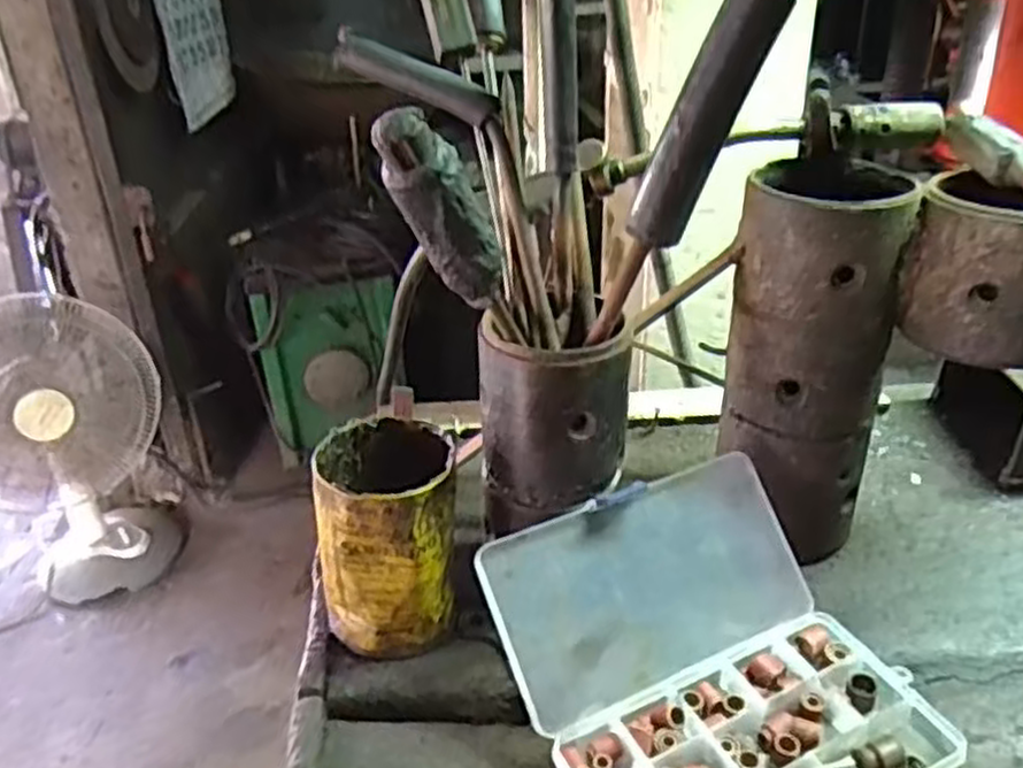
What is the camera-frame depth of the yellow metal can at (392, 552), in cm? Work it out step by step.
Opposite edges: (383, 416), (383, 659)
Real size across the view ~ 13.6 cm
Apparent size = 659 - 416 = 243 px
Focal length ~ 850 px
Distance from the camera = focal length * real size / apparent size = 850 * 13.6 / 243 = 47.6 cm
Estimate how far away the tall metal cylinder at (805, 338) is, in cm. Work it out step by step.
Opposite edges: (887, 167), (802, 566)
Real size across the view ~ 24.5 cm
Apparent size = sqrt((887 - 802)**2 + (566 - 167)**2) = 408 px
Distance from the camera = focal length * real size / apparent size = 850 * 24.5 / 408 = 51.0 cm
